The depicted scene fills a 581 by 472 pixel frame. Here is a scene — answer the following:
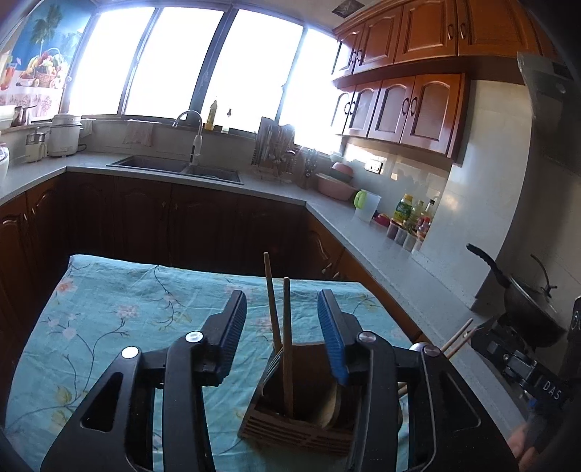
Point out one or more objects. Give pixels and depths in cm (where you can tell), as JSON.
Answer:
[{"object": "cup", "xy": [367, 204], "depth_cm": 118.7}, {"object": "black pan", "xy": [526, 301]}, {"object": "brown wooden utensil holder", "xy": [301, 417]}, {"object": "teal floral tablecloth", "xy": [108, 326], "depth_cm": 27.0}]

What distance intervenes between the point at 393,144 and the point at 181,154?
1.373m

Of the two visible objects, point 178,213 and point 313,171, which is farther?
point 313,171

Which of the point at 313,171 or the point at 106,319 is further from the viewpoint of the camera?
the point at 313,171

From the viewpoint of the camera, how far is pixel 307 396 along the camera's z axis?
0.634 feet

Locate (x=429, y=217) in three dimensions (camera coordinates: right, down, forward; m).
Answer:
(0.767, -0.108, 0.961)

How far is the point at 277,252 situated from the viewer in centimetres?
132.8

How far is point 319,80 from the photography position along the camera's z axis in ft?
5.186

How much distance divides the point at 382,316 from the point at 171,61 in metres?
2.102

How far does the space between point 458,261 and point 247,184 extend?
1110mm

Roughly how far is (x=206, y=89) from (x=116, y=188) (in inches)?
41.66

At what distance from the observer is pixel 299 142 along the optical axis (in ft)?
5.831

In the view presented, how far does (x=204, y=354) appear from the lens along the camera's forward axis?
74 millimetres

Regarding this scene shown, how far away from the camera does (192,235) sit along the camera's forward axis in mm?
1156

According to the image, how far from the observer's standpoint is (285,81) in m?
1.524

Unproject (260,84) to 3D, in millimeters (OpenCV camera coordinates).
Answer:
(-154, -1245, 1497)

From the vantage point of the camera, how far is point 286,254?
4.428 ft

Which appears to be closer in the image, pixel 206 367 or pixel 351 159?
pixel 206 367
